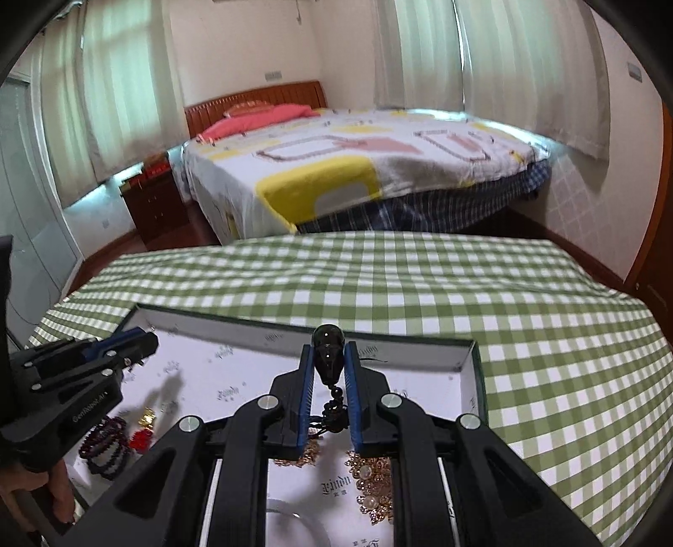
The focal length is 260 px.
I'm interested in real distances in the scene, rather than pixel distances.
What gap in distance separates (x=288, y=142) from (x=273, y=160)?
0.783ft

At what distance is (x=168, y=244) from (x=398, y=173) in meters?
1.742

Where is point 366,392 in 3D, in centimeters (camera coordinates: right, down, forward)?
(1.3, 3.4, 8.1)

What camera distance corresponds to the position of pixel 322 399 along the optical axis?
17.5 centimetres

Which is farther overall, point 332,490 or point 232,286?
point 232,286

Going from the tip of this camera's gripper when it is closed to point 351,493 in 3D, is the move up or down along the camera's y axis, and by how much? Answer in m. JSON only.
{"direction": "down", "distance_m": 0.088}

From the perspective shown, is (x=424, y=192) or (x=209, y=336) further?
(x=424, y=192)

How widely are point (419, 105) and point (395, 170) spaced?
136.7 cm

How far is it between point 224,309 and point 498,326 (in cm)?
26.9

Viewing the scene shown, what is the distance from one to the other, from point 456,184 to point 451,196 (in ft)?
0.113

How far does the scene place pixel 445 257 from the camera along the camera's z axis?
1.032 feet

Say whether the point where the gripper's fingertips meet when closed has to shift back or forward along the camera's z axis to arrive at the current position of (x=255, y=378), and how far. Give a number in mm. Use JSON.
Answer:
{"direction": "forward", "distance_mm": 63}

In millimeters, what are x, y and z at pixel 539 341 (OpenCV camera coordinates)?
(197, 48, 176)

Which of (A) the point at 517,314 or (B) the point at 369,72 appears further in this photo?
(B) the point at 369,72

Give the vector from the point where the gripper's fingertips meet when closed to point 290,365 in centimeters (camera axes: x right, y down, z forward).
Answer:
(-3.1, 2.4, 6.9)

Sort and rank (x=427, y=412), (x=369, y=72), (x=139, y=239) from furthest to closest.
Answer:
(x=139, y=239)
(x=369, y=72)
(x=427, y=412)

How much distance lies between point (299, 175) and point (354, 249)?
154 mm

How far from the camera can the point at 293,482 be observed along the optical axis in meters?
0.129

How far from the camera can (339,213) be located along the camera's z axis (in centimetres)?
43.3

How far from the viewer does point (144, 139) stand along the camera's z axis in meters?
1.469

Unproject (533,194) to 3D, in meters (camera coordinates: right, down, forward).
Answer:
(1.118, -0.516, 0.992)

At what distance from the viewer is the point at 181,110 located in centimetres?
149.8

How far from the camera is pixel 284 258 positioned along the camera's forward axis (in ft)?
1.115

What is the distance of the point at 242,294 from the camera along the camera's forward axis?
26.4cm

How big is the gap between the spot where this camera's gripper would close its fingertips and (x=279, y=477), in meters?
0.091

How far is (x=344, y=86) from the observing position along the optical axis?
6.130 feet

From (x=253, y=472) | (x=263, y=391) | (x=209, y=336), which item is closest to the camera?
(x=253, y=472)
